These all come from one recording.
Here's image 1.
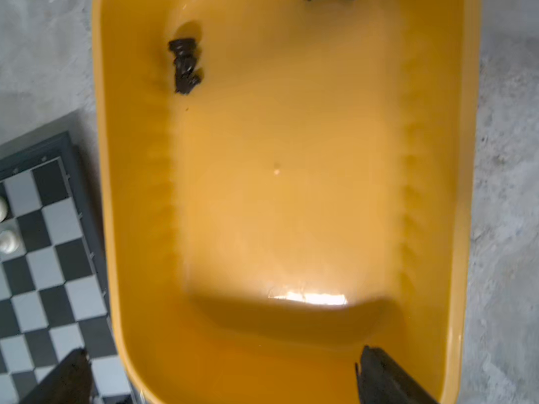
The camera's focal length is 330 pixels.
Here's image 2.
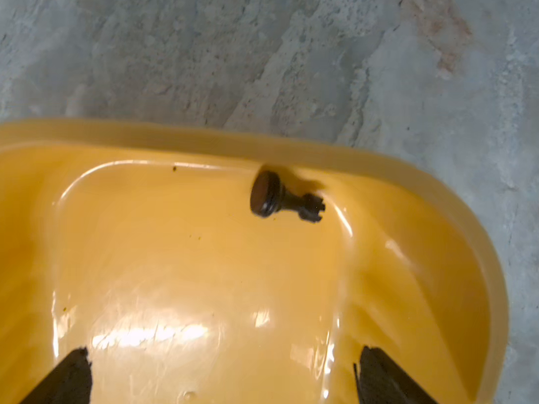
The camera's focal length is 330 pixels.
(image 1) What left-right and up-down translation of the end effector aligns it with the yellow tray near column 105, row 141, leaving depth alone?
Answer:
Left 5.9 centimetres; up 2.5 centimetres
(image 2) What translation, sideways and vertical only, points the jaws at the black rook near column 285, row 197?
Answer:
Right 2.6 centimetres; up 2.0 centimetres
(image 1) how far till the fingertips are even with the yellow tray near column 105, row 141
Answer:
9.9 centimetres
